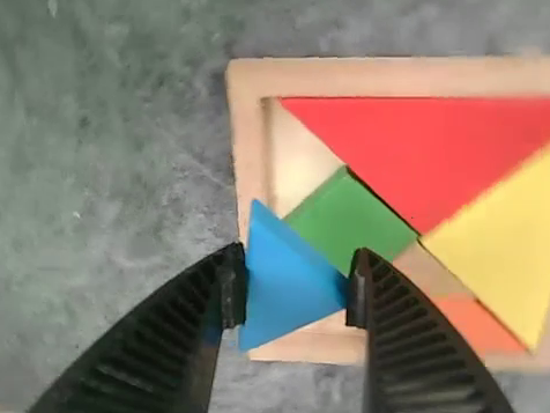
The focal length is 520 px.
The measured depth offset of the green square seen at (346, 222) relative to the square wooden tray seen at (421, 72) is 1.0 inches.
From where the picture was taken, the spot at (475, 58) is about 6.0 inches away.
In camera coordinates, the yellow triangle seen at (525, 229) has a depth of 6.7 inches.
